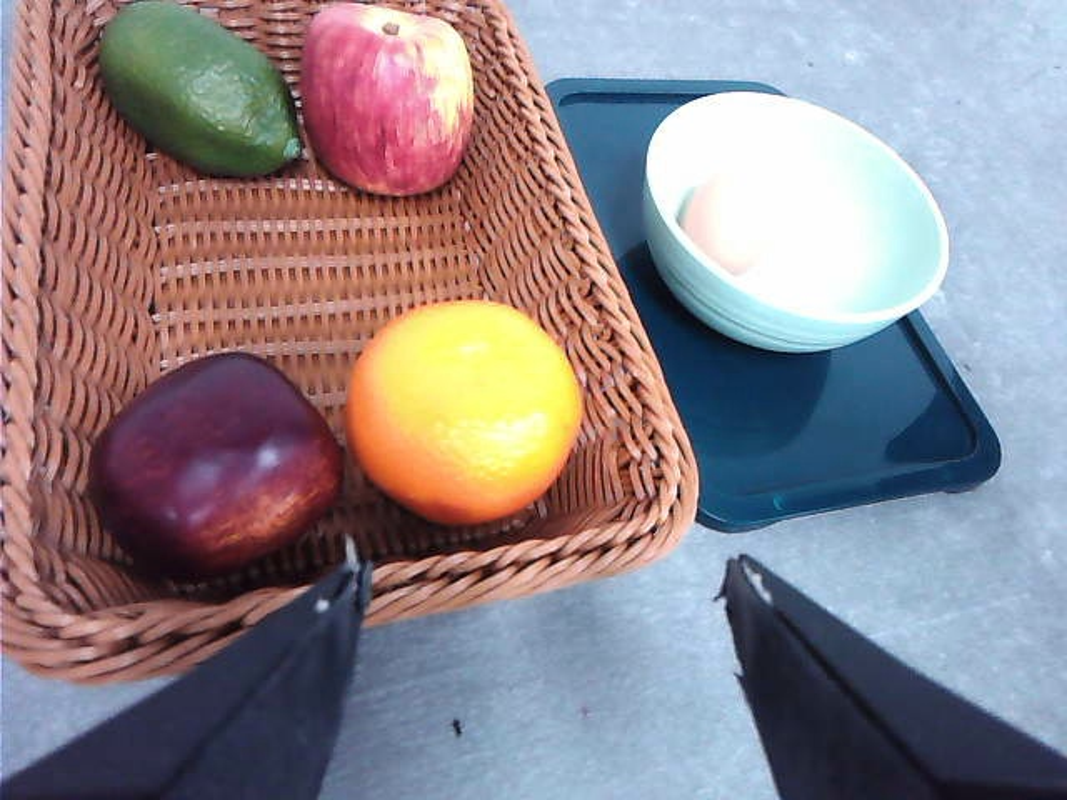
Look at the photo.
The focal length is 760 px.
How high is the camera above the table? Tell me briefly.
The camera is at 10.4 inches.
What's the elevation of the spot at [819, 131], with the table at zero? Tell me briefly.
Its height is 2.0 inches.
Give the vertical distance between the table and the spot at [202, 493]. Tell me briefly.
It's 2.6 inches up.
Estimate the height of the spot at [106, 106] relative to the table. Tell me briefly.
It's 1.3 inches up.
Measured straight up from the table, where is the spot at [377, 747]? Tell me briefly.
Its height is 0.0 inches.
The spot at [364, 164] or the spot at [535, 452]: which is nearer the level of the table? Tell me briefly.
The spot at [364, 164] is lower.
